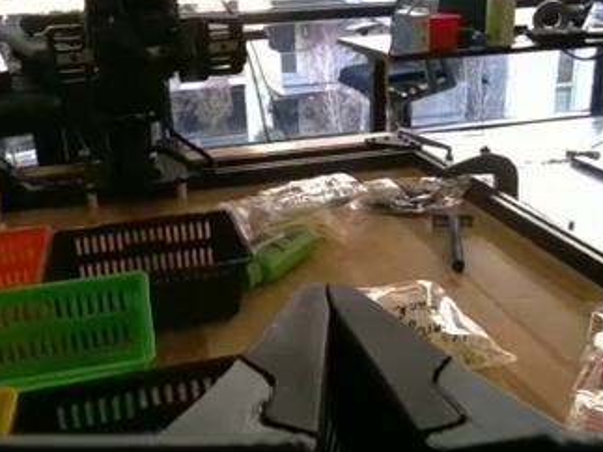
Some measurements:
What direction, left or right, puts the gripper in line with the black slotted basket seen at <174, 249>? Left for the black slotted basket seen at <174, 249>.
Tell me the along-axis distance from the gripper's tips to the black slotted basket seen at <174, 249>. Roughly 15.1 in ahead of the tips.
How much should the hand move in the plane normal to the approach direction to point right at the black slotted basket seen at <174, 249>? Go 3.9 in left and 6.7 in down.
